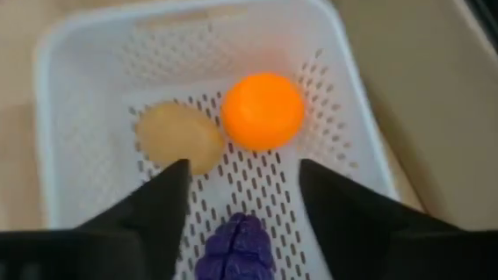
* **tool tip to the bright orange ball at pixel x=263, y=111:** 6.7 centimeters
* **the brown slab at pixel x=403, y=61 horizontal side vs hand:** right
* **claw tip to the white tupperware at pixel x=70, y=147 distance:** 8.4 centimeters
